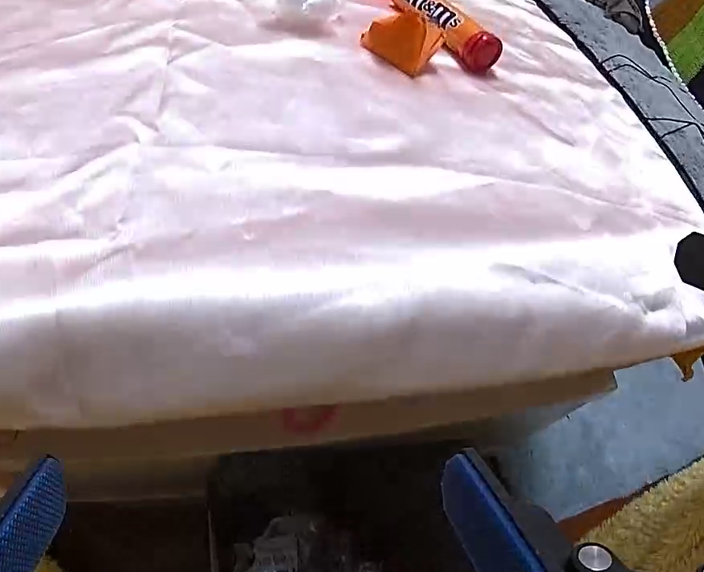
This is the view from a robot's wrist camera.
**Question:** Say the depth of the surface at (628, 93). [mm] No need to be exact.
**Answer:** About 990 millimeters from the camera.

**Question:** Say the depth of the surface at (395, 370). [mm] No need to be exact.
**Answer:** About 184 millimeters from the camera.

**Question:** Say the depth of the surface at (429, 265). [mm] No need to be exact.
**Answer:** About 197 millimeters from the camera.

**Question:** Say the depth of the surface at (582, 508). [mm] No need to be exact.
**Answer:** About 587 millimeters from the camera.

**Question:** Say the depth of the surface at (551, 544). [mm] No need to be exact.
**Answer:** About 76 millimeters from the camera.

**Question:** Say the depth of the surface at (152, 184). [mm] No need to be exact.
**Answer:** About 184 millimeters from the camera.

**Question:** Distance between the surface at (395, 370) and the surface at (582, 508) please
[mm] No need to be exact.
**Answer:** About 577 millimeters.

